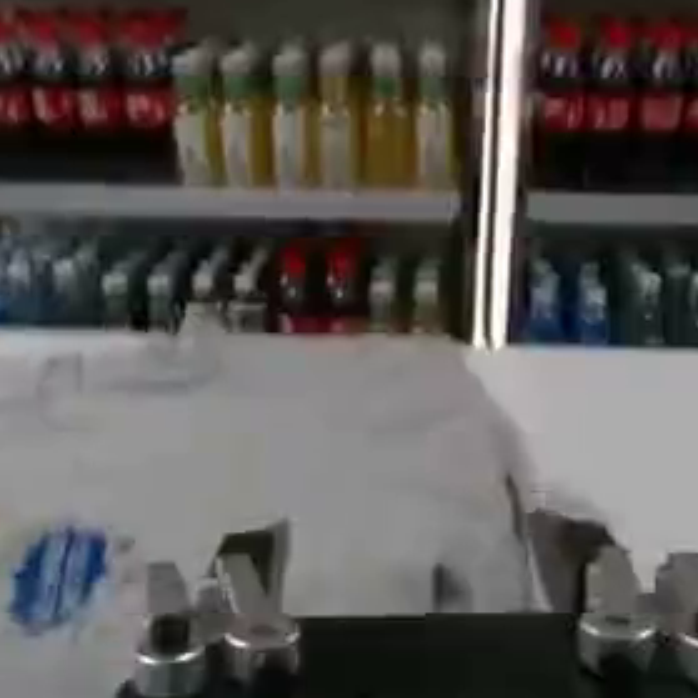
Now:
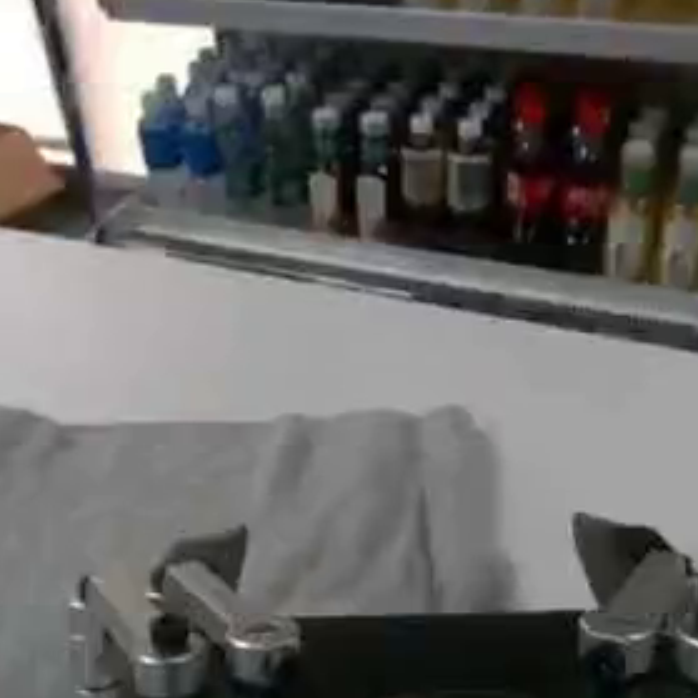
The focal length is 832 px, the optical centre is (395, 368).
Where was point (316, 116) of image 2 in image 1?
[106, 282]
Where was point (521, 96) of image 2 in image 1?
[283, 255]
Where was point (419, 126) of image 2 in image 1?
[200, 282]
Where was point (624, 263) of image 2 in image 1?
hidden
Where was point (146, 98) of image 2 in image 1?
out of view
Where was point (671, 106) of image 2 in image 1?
[400, 255]
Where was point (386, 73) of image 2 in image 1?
[163, 245]
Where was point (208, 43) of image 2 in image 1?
out of view
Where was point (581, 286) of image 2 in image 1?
hidden
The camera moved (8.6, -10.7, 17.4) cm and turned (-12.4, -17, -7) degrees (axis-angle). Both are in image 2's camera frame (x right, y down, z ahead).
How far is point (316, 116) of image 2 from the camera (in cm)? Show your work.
Same point in image 1: (106, 282)
Lens distortion: small
Without the rotation = (106, 282) rotated by (12.4, 17, 7) degrees = (380, 82)
Shift in x = 380 - 316 = 64 px
Pixels from centre = 380 - 395 = -15 px
Depth = (focal length * move right - pixels from centre * move ahead) / shift = (832 * 8.6 - (-15) * 17.4) / 64 = (7155.2 - (-261)) / 64 = 7416.2 / 64 = 115.9 cm
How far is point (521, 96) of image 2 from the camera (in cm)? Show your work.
Same point in image 1: (283, 255)
Lens distortion: small
Without the rotation = (283, 255) rotated by (12.4, 17, 7) degrees = (560, 62)
Shift in x = 560 - 521 = 39 px
Pixels from centre = 560 - 395 = 165 px
Depth = (focal length * move right - pixels from centre * move ahead) / shift = (832 * 8.6 - 165 * 17.4) / 39 = (7155.2 - 2871) / 39 = 4284.2 / 39 = 109.9 cm
